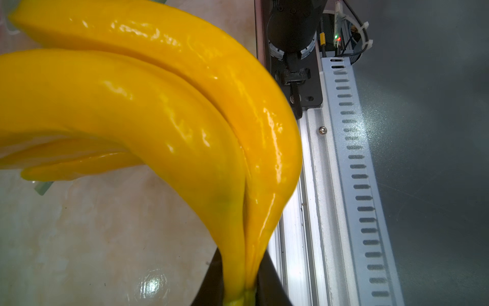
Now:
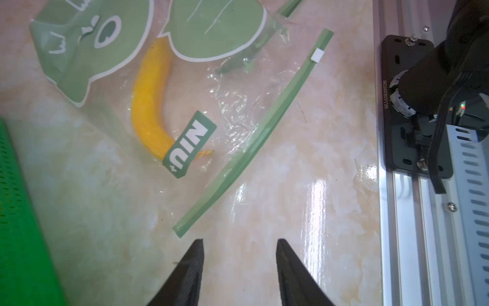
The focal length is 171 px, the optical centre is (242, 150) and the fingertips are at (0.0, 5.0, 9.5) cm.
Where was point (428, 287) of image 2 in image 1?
[307, 218]
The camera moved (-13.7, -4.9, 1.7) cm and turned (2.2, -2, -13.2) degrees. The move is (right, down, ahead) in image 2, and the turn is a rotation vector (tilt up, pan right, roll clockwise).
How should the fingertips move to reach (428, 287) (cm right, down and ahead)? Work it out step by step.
In image 1: (307, 218)
Lens distortion: small
Without the rotation = (307, 218) rotated by (-2.2, 2, 13.2) degrees = (296, 241)
Disparity in x = 296 - 428 = -132 px
Pixels from centre = 296 - 242 = 54 px
Depth = (focal length * move right - pixels from centre * move ahead) / disparity = (171 * (-13.7) - 54 * 1.7) / (-132) = (-2342.7 - 91.8) / (-132) = -2434.5 / (-132) = 18.4 cm
Right of the camera ≈ 20.1 cm
Down from the camera ≈ 13.9 cm
From the fingertips = (right, down, depth) - fingertips = (20.1, 13.9, 18.4) - (0.0, 5.0, 9.5) = (20.1, 8.9, 8.9) cm
Between the fingers? no
